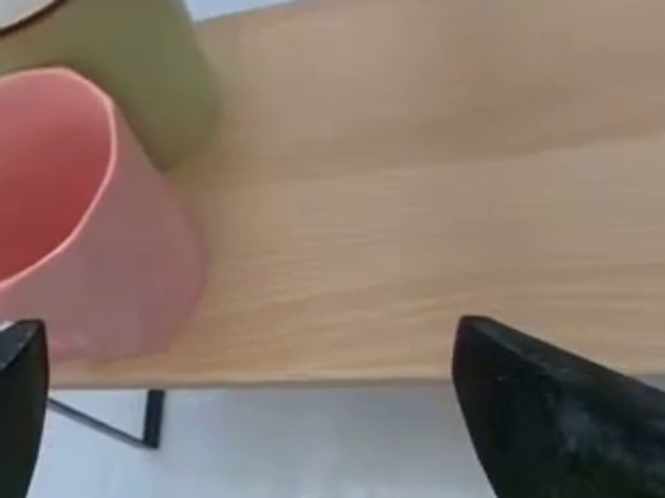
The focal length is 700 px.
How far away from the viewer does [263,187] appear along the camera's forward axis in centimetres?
31.3

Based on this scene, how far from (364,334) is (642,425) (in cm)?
20.0

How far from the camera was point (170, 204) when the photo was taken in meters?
0.266

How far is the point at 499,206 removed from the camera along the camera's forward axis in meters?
0.286

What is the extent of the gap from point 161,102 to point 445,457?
24.3 centimetres

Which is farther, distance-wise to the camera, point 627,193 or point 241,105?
point 241,105

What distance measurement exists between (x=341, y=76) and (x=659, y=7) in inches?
5.07

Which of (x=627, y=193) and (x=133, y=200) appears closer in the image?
(x=133, y=200)

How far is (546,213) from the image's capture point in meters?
0.280

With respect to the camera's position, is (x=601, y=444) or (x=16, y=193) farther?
(x=16, y=193)

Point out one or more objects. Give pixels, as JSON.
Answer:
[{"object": "pink mug", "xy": [50, 239]}]

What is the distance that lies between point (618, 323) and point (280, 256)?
12.5 cm

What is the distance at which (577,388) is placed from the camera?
8.6 centimetres

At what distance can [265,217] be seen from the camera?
30.6cm

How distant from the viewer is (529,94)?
30.4cm

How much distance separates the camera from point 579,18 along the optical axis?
1.029ft

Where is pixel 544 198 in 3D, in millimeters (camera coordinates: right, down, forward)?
(78, -19, 283)

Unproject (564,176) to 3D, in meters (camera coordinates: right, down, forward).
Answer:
(0.085, -0.028, 0.285)
